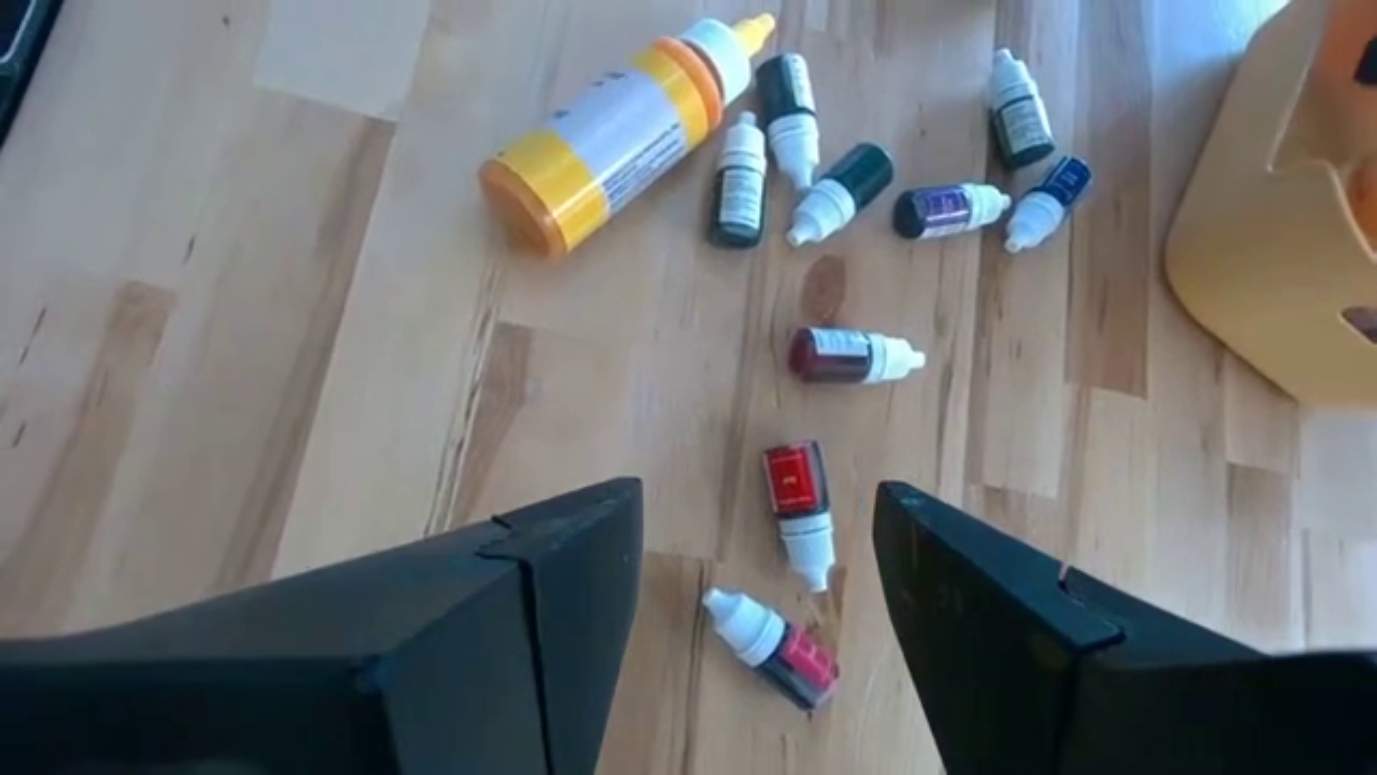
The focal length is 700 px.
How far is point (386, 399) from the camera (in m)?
0.211
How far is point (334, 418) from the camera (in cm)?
20.6
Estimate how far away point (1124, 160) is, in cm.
31.5
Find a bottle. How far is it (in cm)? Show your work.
Pixel: (566, 175)
Edge pixels: (606, 76), (671, 165)
Size in the image = sqrt((671 - 606)^2 + (165 - 76)^2) = 110 px
Actual size ≈ 3.4 cm
Distance from the camera = focal length * actual size / size in the image = 700 * 3.4 / 110 = 21.6 cm
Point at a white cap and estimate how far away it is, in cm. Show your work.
Pixel: (747, 625)
Edge pixels: (711, 588), (773, 651)
Size in the image = sqrt((773 - 711)^2 + (651 - 588)^2) = 88 px
Actual size ≈ 2.7 cm
Distance from the camera = focal length * actual size / size in the image = 700 * 2.7 / 88 = 21.5 cm
